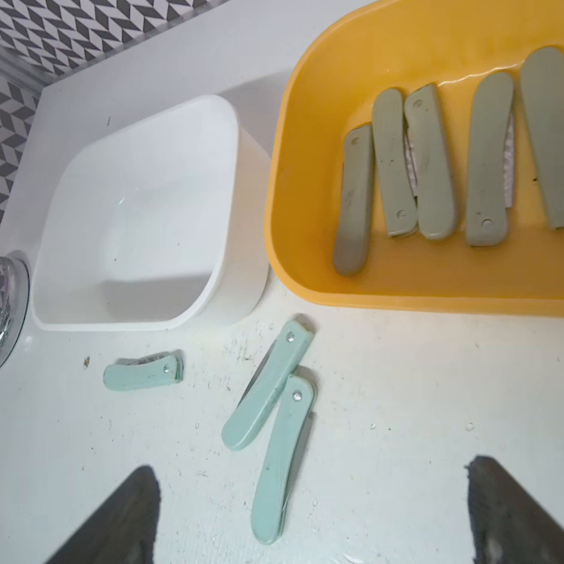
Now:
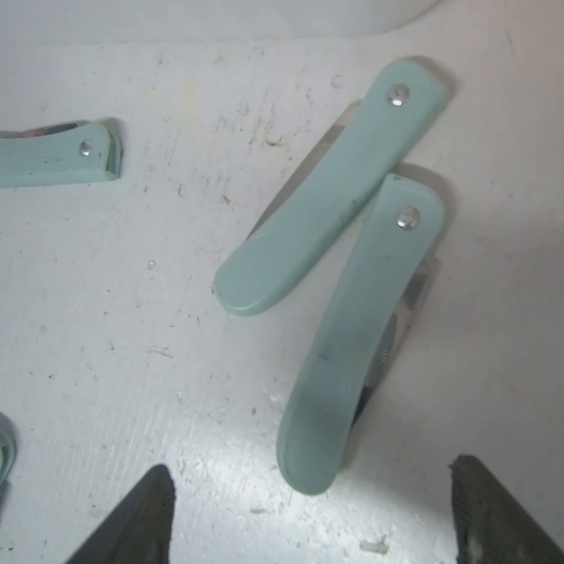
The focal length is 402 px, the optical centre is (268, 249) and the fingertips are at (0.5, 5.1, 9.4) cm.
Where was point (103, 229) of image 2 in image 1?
[175, 408]
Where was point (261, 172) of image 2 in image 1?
[242, 374]
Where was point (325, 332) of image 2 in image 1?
[267, 456]
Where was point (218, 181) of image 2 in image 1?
[225, 380]
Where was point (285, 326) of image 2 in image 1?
[256, 454]
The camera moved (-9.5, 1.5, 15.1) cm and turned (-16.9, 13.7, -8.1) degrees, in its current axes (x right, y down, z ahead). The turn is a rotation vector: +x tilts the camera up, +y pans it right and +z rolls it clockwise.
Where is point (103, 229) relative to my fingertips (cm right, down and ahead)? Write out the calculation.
Match in image 1: (175, 408)
Lens distortion: small
With the camera's turn undone = (175, 408) rotated by (16.9, -13.7, 8.1) degrees = (61, 268)
Disparity in x = 61 - 103 = -42 px
Pixels from centre = 61 - 268 = -207 px
Depth = (focal length · move right - pixels from centre · move ahead) / disparity = (402 · (-9.5) - (-207) · 15.1) / (-42) = (-3819 - (-3125.7)) / (-42) = -693.3 / (-42) = 16.5 cm
Right of the camera = (x - centre x) · depth / focal length = (103 - 268) · 16.5 / 402 = -6.8 cm
Down from the camera = (y - centre y) · depth / focal length = (229 - 249) · 16.5 / 402 = -0.8 cm
Offset = (right, down, depth) - fingertips = (-6.8, -0.8, 16.5) - (0.5, 5.1, 9.4) = (-7.3, -5.9, 7.1) cm
Between the fingers? no
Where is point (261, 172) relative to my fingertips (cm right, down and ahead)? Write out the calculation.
Match in image 1: (242, 374)
Lens distortion: small
With the camera's turn undone = (242, 374) rotated by (16.9, -13.7, 8.1) degrees = (136, 243)
Disparity in x = 136 - 261 = -125 px
Pixels from centre = 136 - 268 = -132 px
Depth = (focal length · move right - pixels from centre · move ahead) / disparity = (402 · (-9.5) - (-132) · 15.1) / (-125) = (-3819 - (-1993.2)) / (-125) = -1825.8 / (-125) = 14.6 cm
Right of the camera ≈ -0.3 cm
Down from the camera ≈ -2.6 cm
Offset = (right, down, depth) - fingertips = (-0.3, -2.6, 14.6) - (0.5, 5.1, 9.4) = (-0.8, -7.7, 5.2) cm
Between the fingers? no
